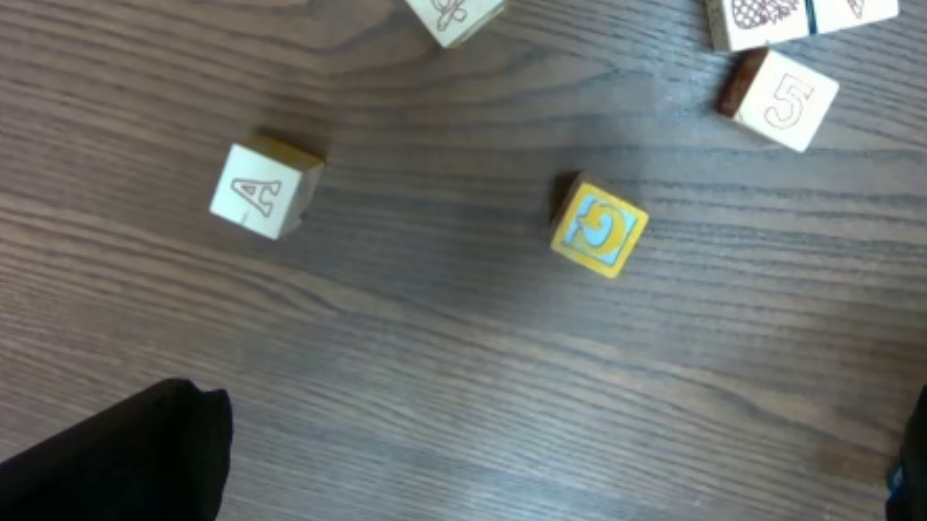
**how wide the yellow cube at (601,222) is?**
3 cm

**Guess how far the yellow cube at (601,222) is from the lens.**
26 cm

